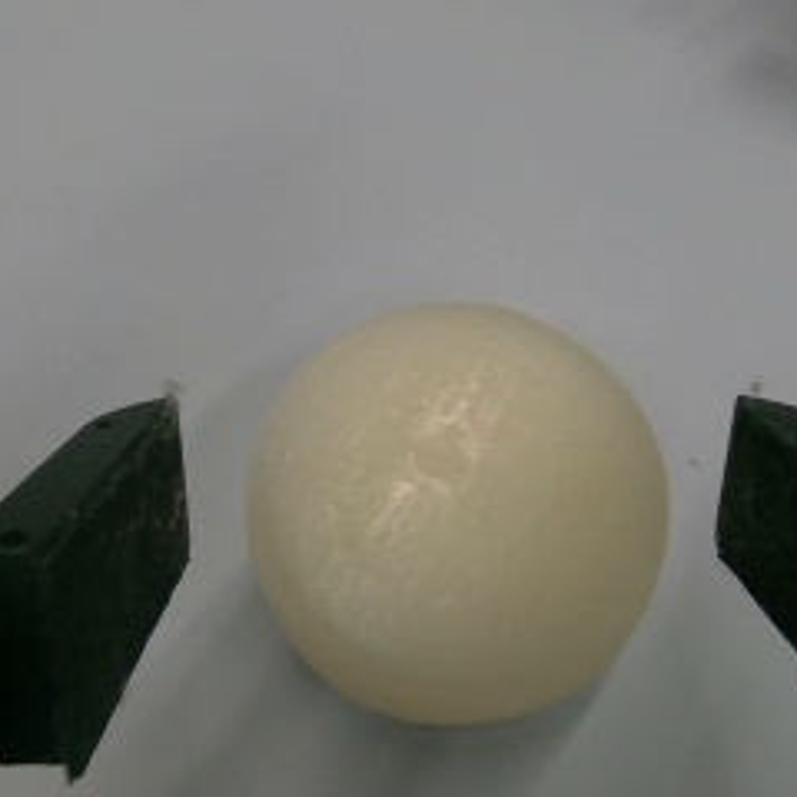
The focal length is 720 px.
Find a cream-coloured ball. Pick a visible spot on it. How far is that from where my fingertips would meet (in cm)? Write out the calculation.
Where the fingertips would meet: pixel (440, 446), depth ≈ 11.4 cm
Cream-coloured ball: pixel (459, 486), depth ≈ 10.7 cm
Forward = object depth - fingertip depth = 10.7 - 11.4 = -0.7 cm
Right of the fingertips ≈ 0.2 cm
Down from the fingertips ≈ 0.5 cm
Total distance = √(forward² + right² + down²) = √((-0.7)² + 0.2² + 0.5²) = 0.9 cm
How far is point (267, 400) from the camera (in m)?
0.151
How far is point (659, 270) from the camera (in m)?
0.168
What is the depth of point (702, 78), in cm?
19.5
